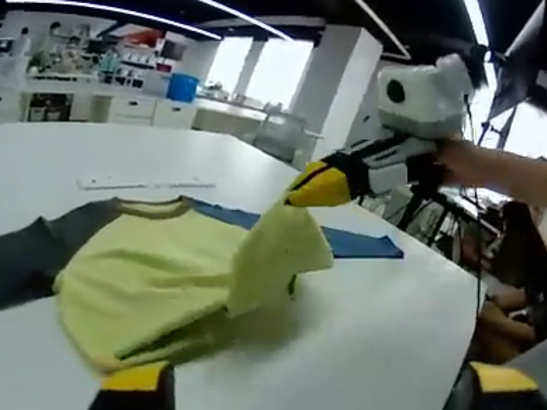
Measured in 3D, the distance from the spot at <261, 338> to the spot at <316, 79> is 4.847 metres.
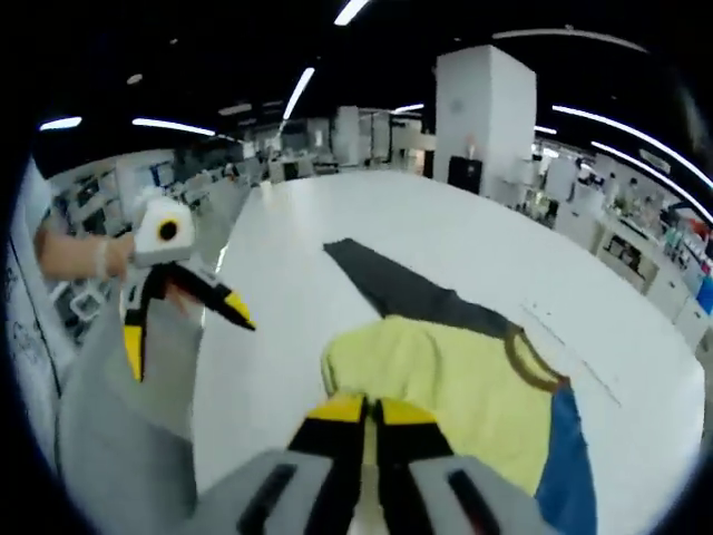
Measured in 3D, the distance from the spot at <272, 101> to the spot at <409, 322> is 6.559 metres.
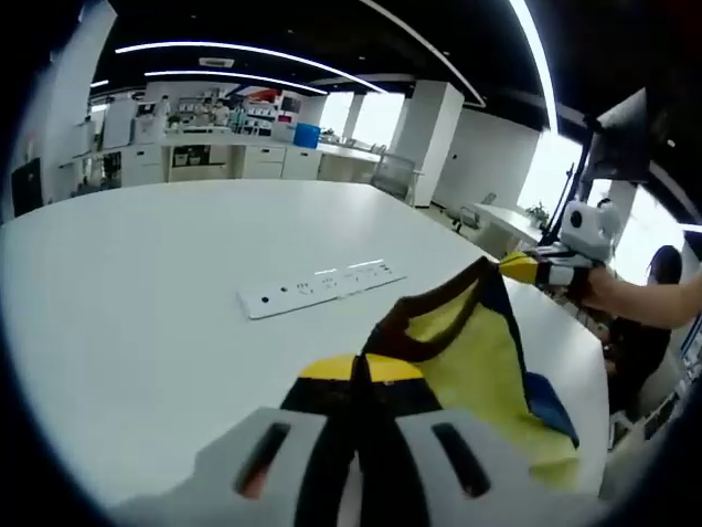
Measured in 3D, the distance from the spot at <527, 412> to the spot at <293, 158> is 2.397 metres.
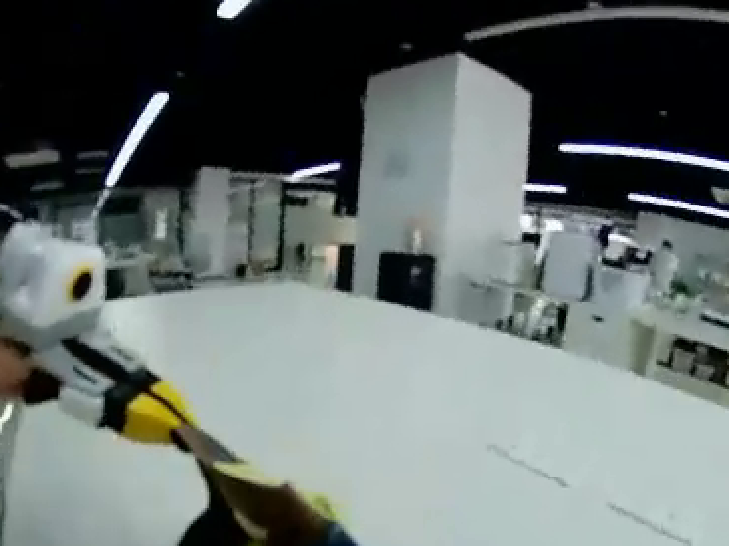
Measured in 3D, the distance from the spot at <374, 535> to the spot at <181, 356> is 0.641 metres.
